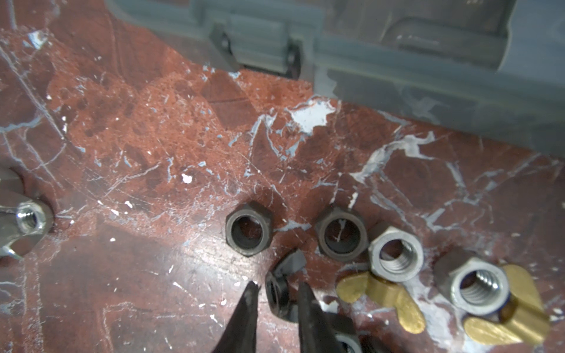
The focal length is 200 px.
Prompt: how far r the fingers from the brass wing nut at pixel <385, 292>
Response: around 5.4 centimeters

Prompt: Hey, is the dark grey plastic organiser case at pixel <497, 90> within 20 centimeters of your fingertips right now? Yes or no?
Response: yes

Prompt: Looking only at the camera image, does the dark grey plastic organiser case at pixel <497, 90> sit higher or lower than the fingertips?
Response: higher

